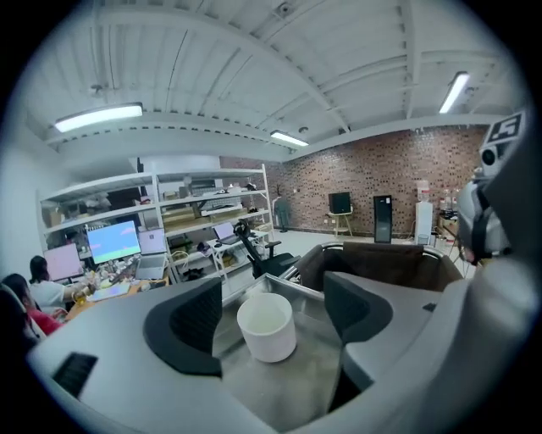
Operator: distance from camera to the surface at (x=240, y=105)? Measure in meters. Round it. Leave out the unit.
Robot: 1.71
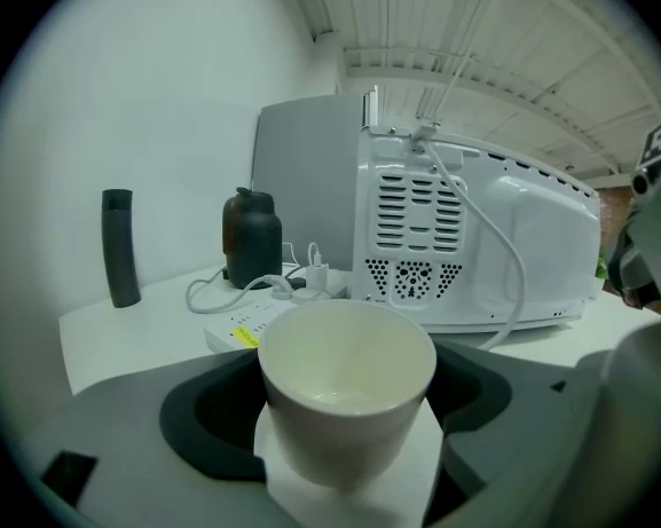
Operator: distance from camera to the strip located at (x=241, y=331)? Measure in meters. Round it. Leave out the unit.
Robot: 0.18
